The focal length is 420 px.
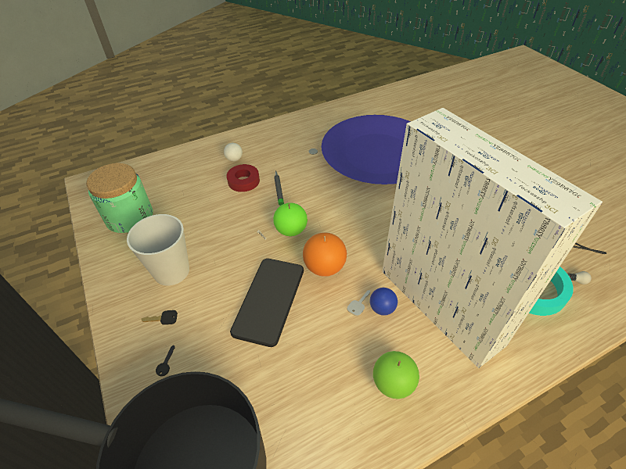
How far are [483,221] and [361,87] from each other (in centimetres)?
251.5

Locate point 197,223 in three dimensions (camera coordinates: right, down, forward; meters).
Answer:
(-0.219, -0.020, 0.803)

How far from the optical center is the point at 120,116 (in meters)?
2.607

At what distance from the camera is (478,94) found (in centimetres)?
110.3

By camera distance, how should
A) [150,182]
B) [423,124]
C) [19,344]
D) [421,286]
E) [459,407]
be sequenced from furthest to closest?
[19,344]
[150,182]
[421,286]
[459,407]
[423,124]

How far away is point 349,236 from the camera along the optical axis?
0.774 m

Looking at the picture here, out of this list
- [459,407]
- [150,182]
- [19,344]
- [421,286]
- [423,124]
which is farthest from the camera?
[19,344]

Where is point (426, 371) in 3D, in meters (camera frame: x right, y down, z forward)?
(0.160, 0.194, 0.598)

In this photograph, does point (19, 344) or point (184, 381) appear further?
point (19, 344)

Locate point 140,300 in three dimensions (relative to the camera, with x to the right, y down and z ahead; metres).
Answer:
(-0.281, 0.108, 0.689)

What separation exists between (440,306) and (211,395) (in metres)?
0.338

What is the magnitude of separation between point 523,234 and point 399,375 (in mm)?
235

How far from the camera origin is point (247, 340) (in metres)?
0.630

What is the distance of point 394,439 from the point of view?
538 millimetres

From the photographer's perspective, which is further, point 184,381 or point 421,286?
point 421,286

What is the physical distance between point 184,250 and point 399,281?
349 mm

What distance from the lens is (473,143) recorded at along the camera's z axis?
0.473 metres

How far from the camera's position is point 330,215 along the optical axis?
812mm

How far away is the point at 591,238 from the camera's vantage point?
0.761 metres

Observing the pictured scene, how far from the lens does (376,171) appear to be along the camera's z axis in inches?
35.11

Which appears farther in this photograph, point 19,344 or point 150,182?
point 19,344

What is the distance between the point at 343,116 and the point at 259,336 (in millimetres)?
623

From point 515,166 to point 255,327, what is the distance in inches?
16.41
